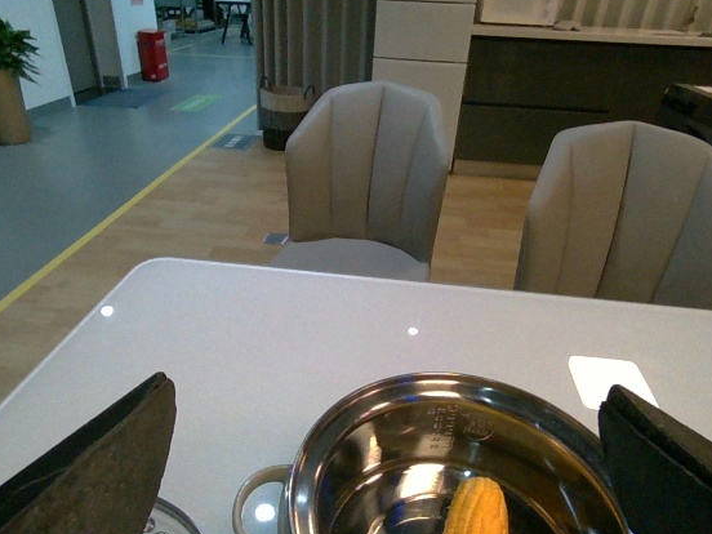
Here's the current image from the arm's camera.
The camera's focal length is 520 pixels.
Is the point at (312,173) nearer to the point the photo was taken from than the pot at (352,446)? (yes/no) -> No.
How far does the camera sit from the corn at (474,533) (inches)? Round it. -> 12
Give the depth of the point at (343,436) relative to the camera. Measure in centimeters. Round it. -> 38
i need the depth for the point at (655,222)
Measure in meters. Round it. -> 1.18
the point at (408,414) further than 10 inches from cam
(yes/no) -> Yes.
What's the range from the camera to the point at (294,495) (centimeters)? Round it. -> 33
